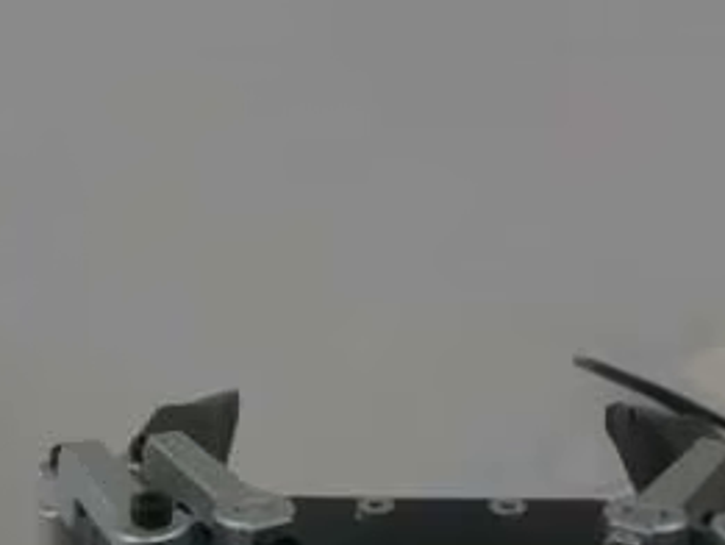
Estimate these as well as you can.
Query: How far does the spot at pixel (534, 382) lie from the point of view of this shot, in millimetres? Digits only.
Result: 670
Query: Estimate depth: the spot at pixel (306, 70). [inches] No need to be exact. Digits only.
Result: 24
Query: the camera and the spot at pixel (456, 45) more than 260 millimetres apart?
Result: yep
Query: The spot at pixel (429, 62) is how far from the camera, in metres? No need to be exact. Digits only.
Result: 0.62
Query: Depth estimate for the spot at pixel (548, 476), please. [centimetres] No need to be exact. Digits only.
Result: 69
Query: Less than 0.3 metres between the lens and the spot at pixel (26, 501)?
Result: nope
